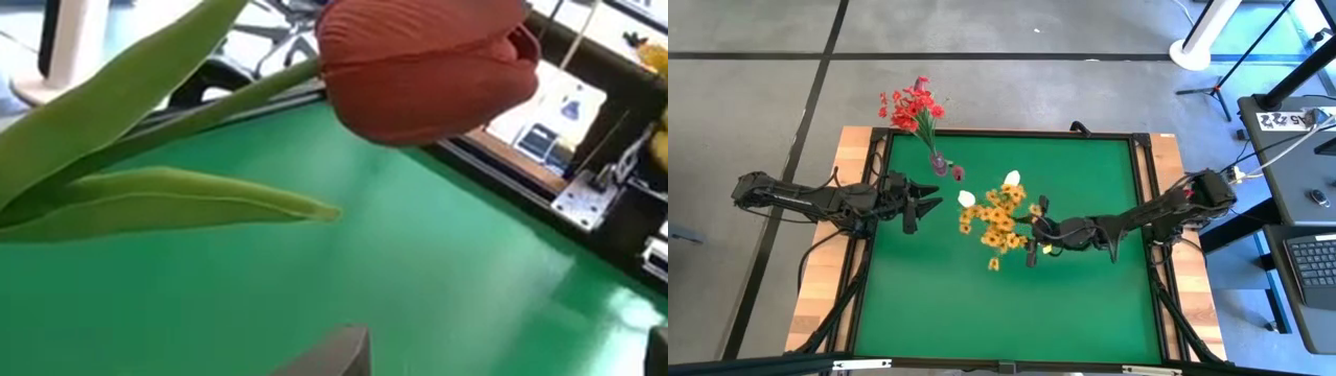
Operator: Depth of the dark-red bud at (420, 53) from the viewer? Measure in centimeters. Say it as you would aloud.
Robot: thirteen centimetres
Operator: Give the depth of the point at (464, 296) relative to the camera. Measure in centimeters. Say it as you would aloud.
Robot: fifty-five centimetres
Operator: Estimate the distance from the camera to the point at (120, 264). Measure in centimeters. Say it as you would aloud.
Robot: forty-four centimetres
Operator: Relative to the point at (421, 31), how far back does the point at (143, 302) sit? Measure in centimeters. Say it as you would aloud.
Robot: twenty-nine centimetres
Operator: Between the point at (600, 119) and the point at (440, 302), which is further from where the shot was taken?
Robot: the point at (600, 119)
